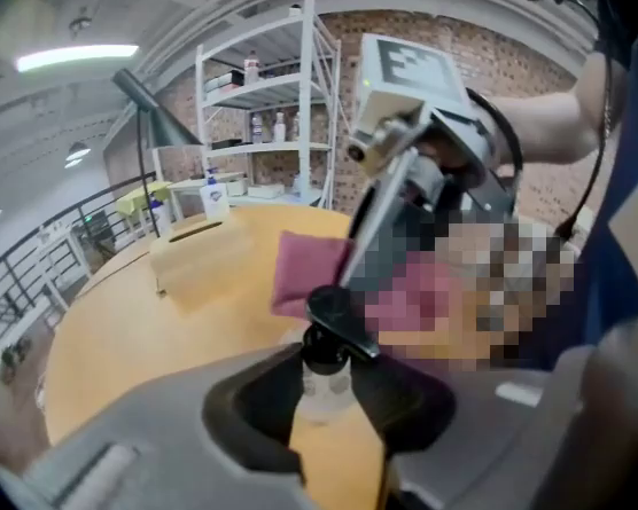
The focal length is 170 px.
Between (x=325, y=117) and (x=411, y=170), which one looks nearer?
(x=411, y=170)

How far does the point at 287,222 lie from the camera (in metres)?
0.576

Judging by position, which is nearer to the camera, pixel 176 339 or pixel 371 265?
pixel 371 265

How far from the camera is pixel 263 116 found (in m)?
1.388

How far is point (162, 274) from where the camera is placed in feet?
0.898

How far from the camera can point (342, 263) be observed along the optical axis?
130 millimetres

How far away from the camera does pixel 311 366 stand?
76 mm

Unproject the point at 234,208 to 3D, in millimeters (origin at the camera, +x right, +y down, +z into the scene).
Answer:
(-380, -214, 723)

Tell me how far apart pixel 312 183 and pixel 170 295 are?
5.075 ft

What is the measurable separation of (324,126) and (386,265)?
1628 mm

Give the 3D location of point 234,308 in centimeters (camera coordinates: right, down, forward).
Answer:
(-14.5, 9.2, 27.2)

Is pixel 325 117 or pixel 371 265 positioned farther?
pixel 325 117

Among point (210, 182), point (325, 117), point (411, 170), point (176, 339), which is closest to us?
point (411, 170)

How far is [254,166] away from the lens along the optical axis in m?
1.725

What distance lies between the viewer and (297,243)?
0.129 m

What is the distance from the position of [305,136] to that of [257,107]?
3.291 feet

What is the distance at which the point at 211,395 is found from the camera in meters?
0.032

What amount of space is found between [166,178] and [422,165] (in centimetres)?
368.4

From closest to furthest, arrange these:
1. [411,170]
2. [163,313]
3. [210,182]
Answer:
[411,170] → [163,313] → [210,182]

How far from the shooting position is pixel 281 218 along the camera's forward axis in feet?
2.011

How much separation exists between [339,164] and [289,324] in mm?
1514

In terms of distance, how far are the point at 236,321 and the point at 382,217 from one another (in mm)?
260

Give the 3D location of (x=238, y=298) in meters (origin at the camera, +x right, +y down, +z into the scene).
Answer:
(-0.147, 0.079, 0.291)
